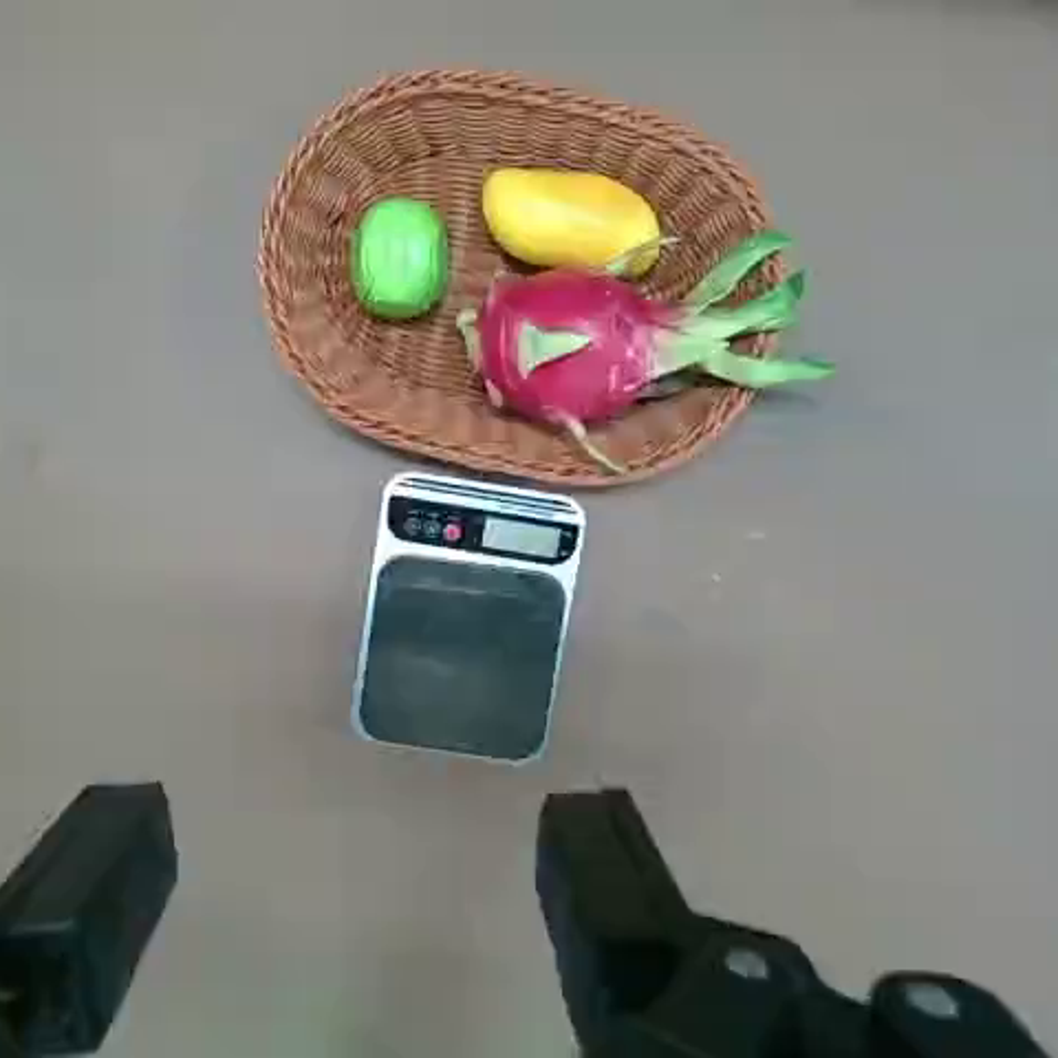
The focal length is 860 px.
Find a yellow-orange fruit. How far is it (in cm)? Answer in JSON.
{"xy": [569, 219], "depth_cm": 54.6}
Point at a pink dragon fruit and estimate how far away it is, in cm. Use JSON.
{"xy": [569, 349], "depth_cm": 49.6}
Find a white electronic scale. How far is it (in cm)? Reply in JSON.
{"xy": [466, 618], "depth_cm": 62.2}
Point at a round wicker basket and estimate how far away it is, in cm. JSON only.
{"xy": [349, 375], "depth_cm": 60.0}
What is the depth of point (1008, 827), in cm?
65.4
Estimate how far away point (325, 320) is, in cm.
61.0
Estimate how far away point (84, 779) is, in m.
0.672
